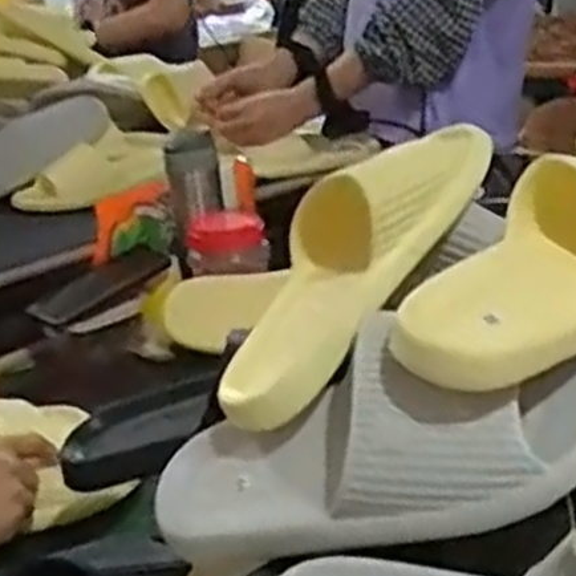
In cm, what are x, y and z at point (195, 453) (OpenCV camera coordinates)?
(-5.5, 9.9, 63.4)

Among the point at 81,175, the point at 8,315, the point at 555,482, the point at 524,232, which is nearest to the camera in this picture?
the point at 555,482

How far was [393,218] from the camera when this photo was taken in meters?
0.613

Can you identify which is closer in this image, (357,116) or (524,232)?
(524,232)

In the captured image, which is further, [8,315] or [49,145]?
[49,145]

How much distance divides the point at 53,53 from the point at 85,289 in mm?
569

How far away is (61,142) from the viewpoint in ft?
4.724

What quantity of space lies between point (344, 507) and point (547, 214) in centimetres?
19.7

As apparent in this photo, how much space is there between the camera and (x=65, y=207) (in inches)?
52.69

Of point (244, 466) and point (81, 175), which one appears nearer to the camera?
point (244, 466)

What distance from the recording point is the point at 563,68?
2769 mm

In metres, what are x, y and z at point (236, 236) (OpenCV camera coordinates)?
(-0.054, -0.055, 1.117)

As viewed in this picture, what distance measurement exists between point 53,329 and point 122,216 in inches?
6.05

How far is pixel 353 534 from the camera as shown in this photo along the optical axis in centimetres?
54.4

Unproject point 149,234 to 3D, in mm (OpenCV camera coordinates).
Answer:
(-163, -64, 1241)

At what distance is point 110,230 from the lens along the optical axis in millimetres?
1205

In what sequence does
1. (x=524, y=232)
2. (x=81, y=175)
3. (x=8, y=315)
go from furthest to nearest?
(x=81, y=175)
(x=8, y=315)
(x=524, y=232)

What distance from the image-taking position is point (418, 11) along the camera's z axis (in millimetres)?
1272

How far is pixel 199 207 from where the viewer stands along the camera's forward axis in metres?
1.225

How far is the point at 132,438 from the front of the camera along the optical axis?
2.496 feet

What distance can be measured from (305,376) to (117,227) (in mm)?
654

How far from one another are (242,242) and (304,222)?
464 millimetres

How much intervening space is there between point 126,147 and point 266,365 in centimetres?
86.2
